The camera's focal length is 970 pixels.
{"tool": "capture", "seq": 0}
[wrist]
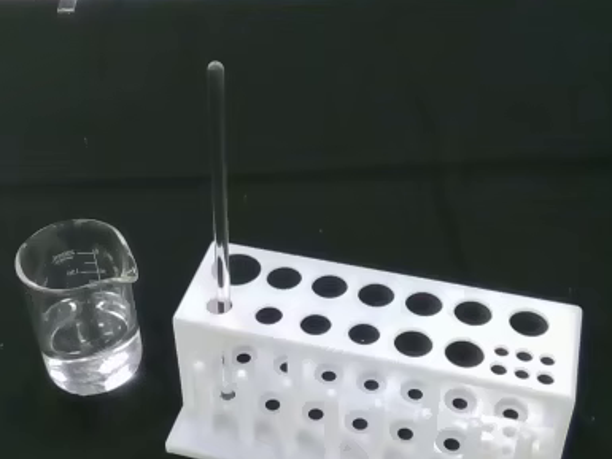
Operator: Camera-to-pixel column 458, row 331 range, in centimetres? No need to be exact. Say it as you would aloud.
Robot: Fifty-five centimetres
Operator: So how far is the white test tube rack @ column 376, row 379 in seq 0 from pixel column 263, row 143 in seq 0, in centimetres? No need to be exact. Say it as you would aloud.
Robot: Thirty-four centimetres
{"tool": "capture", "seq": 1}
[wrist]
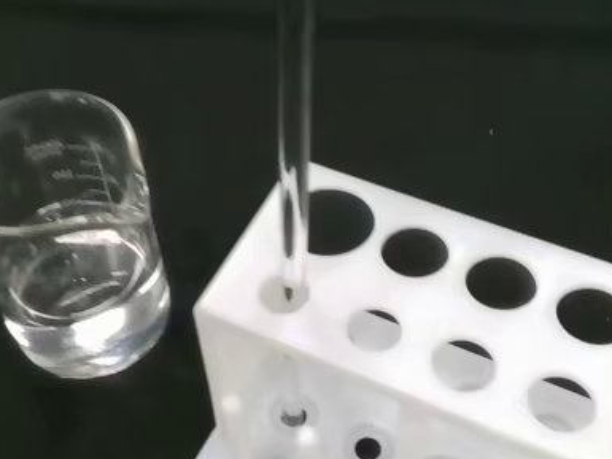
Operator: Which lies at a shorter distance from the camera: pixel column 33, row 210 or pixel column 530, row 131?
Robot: Pixel column 33, row 210
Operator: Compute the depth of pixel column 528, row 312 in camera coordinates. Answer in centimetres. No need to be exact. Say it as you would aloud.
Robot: Twenty-nine centimetres
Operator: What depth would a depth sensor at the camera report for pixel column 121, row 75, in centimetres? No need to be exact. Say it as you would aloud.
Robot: Forty-nine centimetres
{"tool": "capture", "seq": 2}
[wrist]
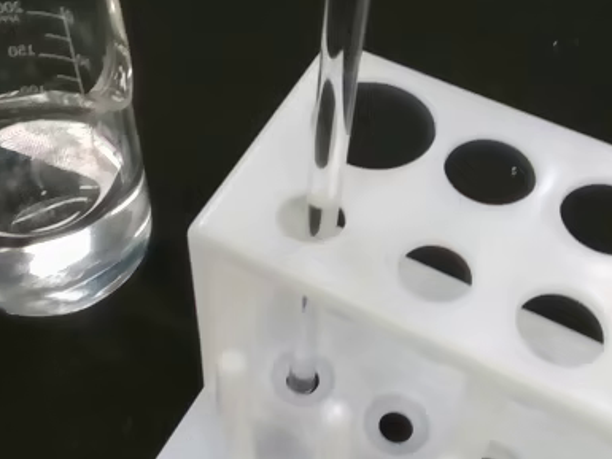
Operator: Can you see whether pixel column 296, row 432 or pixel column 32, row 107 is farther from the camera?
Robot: Pixel column 296, row 432
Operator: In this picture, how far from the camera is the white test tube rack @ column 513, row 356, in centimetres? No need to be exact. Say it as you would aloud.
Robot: Twenty centimetres
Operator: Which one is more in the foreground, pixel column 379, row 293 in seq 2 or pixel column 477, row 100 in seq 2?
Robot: Pixel column 379, row 293 in seq 2
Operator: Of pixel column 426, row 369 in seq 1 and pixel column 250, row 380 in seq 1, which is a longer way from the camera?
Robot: Pixel column 250, row 380 in seq 1
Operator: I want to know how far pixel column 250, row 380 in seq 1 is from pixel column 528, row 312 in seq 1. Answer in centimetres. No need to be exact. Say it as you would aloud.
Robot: Ten centimetres
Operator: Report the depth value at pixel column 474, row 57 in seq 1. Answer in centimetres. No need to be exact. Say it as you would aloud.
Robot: Forty-nine centimetres
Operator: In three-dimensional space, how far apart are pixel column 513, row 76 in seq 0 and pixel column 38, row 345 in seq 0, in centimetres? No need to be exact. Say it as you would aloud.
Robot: Fifty-two centimetres
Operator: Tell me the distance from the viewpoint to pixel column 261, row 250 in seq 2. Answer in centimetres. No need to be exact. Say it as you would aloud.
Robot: Twenty-one centimetres
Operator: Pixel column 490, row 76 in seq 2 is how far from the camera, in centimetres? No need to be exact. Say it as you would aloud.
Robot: Thirty-seven centimetres
